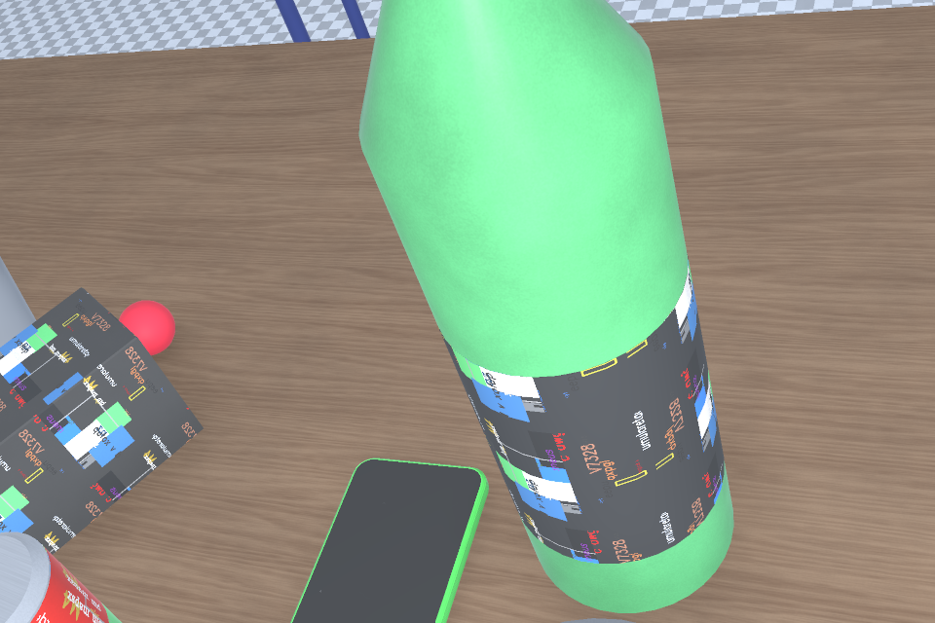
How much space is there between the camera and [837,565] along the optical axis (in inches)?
17.33

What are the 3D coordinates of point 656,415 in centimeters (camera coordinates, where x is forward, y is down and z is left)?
(36.8, 3.5, -6.4)

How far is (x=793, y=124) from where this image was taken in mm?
629

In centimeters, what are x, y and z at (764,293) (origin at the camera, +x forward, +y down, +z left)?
(54.8, -0.9, -14.9)

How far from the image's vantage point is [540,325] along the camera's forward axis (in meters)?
0.33

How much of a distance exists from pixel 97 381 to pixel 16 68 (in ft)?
1.75

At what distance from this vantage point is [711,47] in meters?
0.70

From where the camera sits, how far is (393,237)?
657mm

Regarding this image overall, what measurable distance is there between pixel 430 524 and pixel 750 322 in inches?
7.29

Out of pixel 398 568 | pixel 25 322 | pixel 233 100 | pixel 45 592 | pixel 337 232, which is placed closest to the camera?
pixel 45 592

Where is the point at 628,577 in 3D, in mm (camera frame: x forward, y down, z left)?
(429, 105, -63)

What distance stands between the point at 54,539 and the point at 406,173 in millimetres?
354

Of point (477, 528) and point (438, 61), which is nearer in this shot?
point (438, 61)

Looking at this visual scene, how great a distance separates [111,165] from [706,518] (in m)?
0.55

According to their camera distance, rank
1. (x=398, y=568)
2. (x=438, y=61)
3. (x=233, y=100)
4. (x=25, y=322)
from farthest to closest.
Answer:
(x=233, y=100) > (x=25, y=322) > (x=398, y=568) > (x=438, y=61)

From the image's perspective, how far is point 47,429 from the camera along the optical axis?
0.52 meters

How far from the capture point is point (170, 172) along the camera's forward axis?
2.533 feet

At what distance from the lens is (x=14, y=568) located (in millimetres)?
377

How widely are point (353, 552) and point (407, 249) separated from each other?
0.21 m

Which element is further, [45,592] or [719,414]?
[719,414]

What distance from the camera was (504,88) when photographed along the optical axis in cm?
28.0

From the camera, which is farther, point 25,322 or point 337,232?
point 337,232

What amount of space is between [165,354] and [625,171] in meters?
0.41
